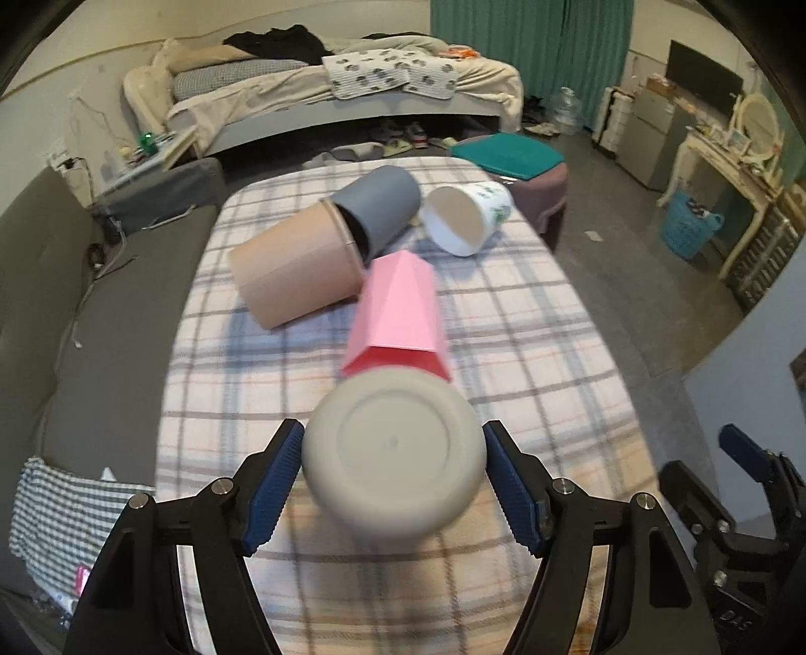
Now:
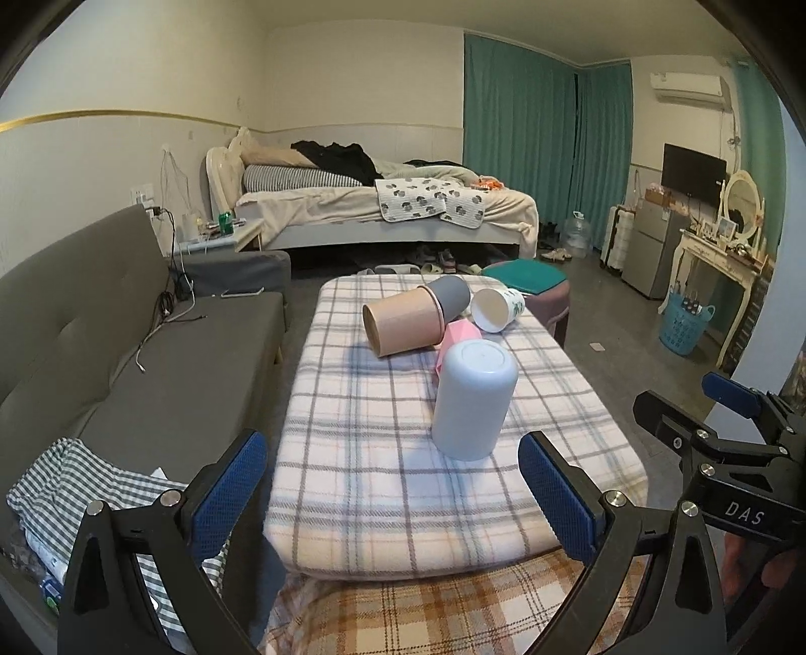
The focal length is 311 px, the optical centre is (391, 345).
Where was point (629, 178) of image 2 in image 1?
[627, 62]
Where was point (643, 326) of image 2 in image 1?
[642, 217]
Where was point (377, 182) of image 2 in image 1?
[325, 59]
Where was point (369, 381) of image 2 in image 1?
[253, 379]
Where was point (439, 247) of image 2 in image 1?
[406, 120]
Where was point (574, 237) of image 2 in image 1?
[562, 112]
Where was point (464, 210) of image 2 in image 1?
[432, 80]
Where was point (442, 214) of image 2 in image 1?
[405, 86]
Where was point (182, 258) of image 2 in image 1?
[105, 200]
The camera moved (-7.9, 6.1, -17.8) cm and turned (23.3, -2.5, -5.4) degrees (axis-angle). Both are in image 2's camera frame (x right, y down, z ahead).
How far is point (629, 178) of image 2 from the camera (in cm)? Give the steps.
Match in image 1: (627, 62)
Lens distortion: too large to triangulate
Estimated depth ~ 216.5 cm
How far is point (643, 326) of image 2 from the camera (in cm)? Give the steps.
Match in image 1: (642, 217)
Lens distortion: too large to triangulate
Estimated depth ~ 155.9 cm
